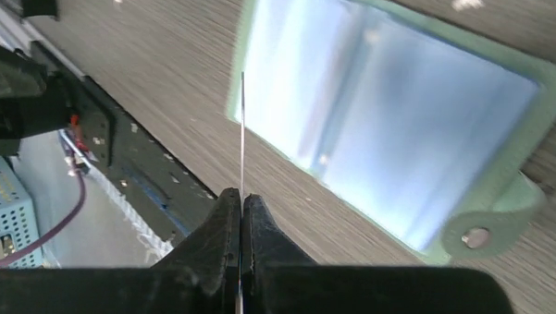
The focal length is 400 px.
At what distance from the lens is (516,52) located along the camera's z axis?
154 mm

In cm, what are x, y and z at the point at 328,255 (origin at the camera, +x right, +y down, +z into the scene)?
(3.1, 6.2, 25.4)

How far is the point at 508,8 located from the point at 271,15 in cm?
10.9

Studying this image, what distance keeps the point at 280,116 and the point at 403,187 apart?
79 mm

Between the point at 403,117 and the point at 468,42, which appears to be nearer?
the point at 468,42

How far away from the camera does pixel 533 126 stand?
158mm

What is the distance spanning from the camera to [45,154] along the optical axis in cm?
59.3

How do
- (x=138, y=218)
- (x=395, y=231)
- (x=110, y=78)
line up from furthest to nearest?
(x=138, y=218)
(x=110, y=78)
(x=395, y=231)

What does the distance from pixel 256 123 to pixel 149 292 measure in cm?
21.7

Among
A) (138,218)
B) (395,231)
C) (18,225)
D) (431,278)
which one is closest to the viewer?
(431,278)

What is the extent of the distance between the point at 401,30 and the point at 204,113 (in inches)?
6.43

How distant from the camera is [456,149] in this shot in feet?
0.57

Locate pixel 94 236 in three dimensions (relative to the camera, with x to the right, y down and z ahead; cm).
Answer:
(-26.0, 11.4, 55.0)

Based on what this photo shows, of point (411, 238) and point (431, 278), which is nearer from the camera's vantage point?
point (431, 278)

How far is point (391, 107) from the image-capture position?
0.612 ft

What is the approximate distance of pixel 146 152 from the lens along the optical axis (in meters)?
0.38

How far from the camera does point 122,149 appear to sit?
0.41m

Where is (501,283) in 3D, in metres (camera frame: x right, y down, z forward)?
(0.100, 0.057, 0.186)

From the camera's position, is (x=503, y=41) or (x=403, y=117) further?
(x=403, y=117)

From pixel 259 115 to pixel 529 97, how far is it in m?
0.14

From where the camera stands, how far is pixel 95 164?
45.6 cm

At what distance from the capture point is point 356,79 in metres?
0.19
